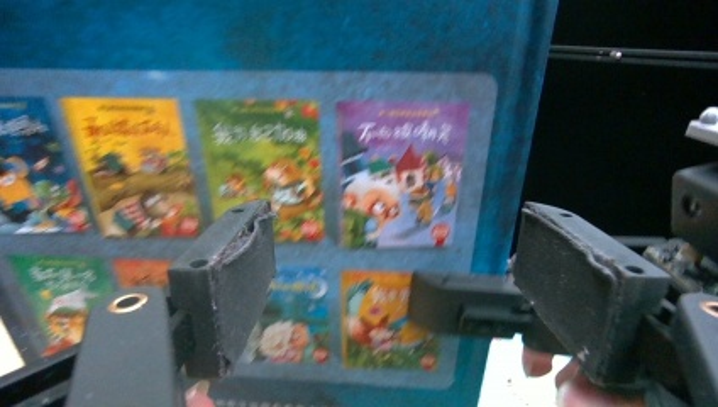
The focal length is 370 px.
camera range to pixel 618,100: 42.3 inches
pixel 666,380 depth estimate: 2.9 inches
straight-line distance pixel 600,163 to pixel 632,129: 5.2 inches
